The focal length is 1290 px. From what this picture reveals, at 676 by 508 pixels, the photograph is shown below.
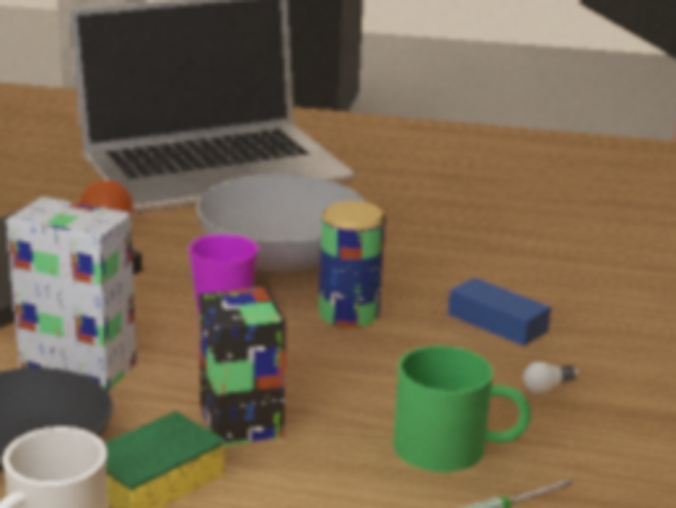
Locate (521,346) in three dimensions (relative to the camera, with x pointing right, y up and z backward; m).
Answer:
(0.190, -0.096, -1.343)

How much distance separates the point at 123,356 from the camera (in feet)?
4.076

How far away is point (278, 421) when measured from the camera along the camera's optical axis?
45.54 inches

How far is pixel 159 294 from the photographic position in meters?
1.417

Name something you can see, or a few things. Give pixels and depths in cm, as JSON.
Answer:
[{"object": "can", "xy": [350, 265], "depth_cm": 132.4}, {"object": "mug", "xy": [449, 418], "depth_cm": 110.5}, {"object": "box", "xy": [73, 288], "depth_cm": 118.6}]

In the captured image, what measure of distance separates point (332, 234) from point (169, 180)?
436mm

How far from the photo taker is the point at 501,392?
112.3 cm

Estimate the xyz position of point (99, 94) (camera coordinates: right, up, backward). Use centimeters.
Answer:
(-32.8, 21.9, -176.5)

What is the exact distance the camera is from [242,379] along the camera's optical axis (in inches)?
44.35

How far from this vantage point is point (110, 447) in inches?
42.29

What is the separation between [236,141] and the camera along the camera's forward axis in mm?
1826

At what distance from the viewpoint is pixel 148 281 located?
1445 millimetres
